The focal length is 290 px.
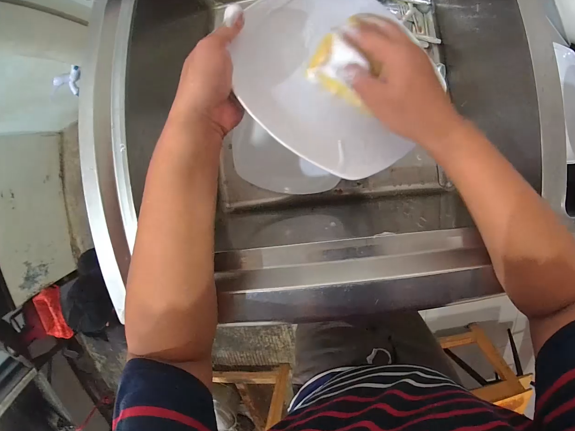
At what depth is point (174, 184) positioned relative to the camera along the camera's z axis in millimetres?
221

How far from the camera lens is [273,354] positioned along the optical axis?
1.439 m

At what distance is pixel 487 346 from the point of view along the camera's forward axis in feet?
3.276

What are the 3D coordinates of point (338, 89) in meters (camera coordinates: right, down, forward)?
(0.047, -0.131, 0.271)

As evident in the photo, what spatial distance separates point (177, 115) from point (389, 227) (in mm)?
460

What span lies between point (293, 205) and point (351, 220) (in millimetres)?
118

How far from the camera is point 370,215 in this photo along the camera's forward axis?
0.545m

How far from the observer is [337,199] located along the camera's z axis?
551 millimetres

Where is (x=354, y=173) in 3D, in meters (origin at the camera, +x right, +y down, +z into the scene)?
(0.059, -0.038, 0.248)

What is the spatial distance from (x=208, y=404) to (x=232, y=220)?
0.391m

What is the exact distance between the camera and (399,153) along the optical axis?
26.8 cm

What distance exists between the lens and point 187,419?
186 mm

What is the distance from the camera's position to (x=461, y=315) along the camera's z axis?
1.130 meters

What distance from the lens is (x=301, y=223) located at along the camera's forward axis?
559 mm

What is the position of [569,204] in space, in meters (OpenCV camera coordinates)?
(0.367, -0.028, 0.238)
